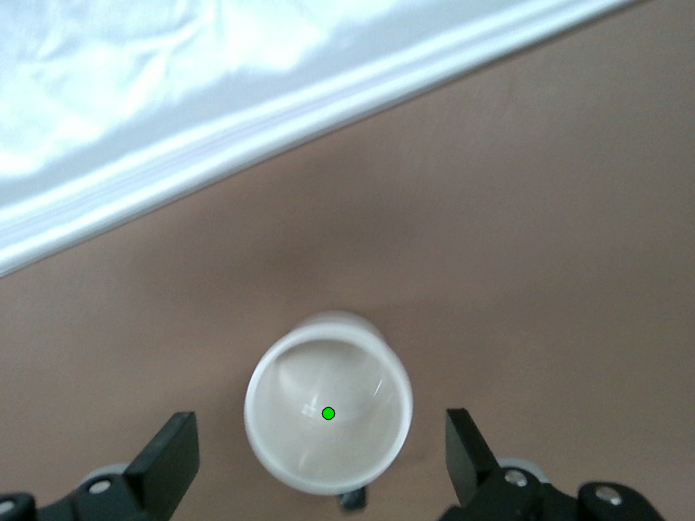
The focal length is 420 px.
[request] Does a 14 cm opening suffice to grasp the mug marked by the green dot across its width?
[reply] Yep.
